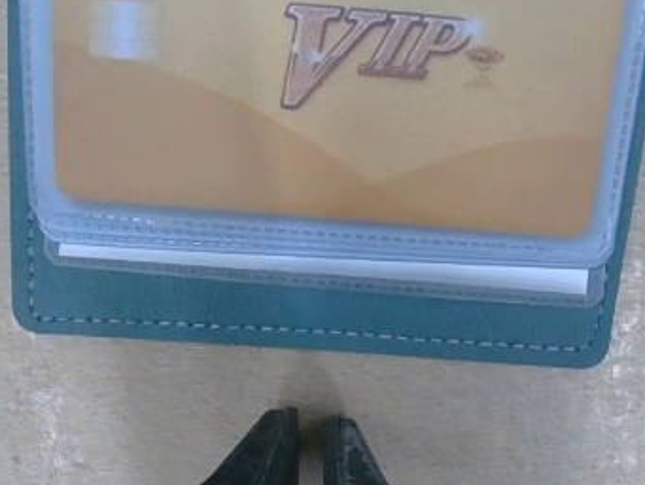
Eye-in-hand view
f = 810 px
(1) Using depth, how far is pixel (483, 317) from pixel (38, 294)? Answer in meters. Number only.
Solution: 0.076
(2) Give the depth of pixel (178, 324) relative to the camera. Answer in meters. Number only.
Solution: 0.142
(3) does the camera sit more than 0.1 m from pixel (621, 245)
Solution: Yes.
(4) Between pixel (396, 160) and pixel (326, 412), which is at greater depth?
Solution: pixel (326, 412)
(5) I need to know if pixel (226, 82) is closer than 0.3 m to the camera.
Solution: Yes.
